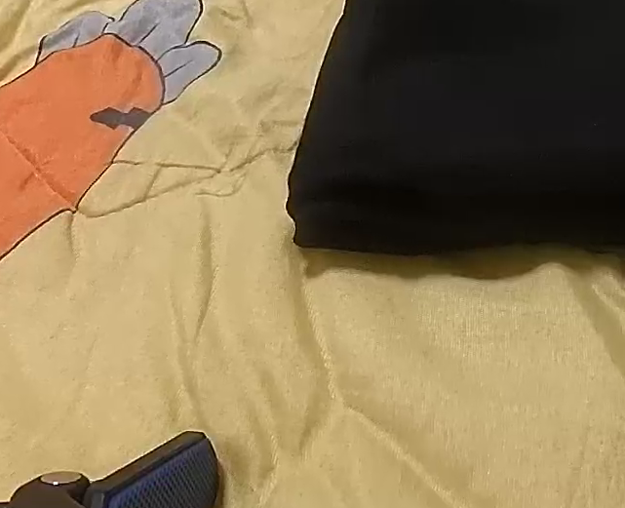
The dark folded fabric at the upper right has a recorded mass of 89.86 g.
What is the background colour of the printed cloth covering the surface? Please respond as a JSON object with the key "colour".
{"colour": "yellow"}
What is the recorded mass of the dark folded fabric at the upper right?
The recorded mass of the dark folded fabric is 89.86 g.
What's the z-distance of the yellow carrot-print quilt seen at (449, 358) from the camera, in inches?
Estimated at 6.7 inches.
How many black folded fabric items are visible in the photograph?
One
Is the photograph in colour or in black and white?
In colour
